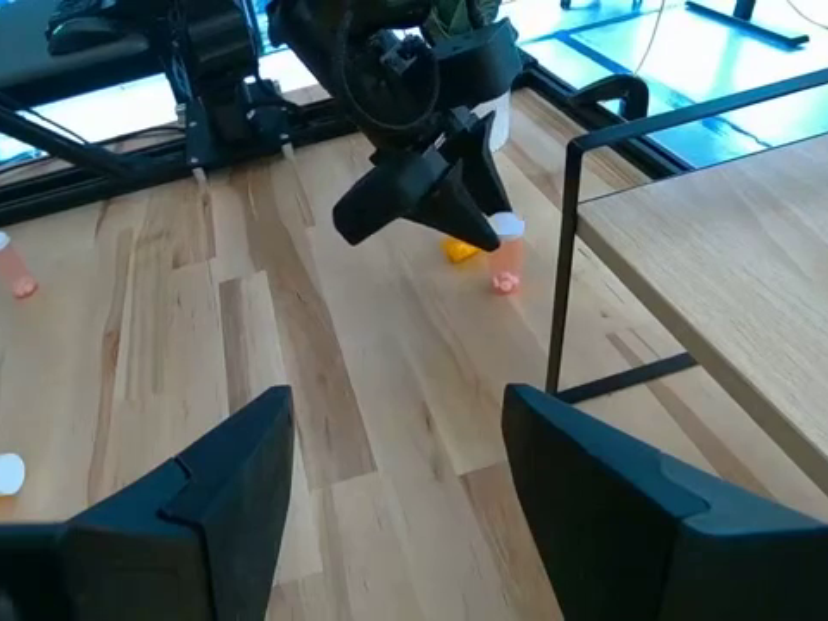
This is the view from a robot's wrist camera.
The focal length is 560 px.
In this image, how far are the gripper's fingertips from the white cap at (7, 466)? Answer in centimetres.
Something like 36.2 cm.
